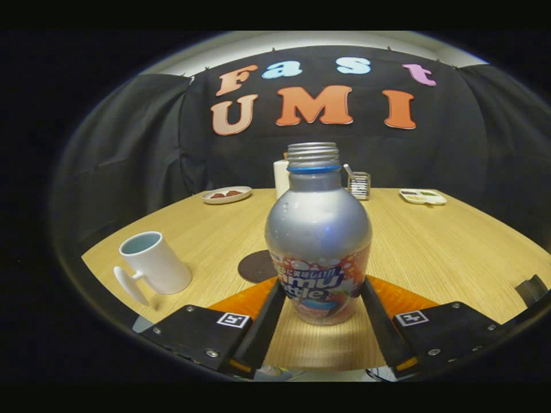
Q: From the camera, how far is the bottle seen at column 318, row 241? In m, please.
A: 0.089 m.
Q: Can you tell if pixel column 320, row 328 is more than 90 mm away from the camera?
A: Yep.
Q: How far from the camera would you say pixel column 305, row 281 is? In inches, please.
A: 4.0 in.
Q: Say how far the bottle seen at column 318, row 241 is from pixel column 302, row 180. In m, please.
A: 0.037 m.
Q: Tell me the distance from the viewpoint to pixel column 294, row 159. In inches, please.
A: 3.7 in.
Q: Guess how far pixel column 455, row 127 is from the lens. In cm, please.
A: 52.4 cm.
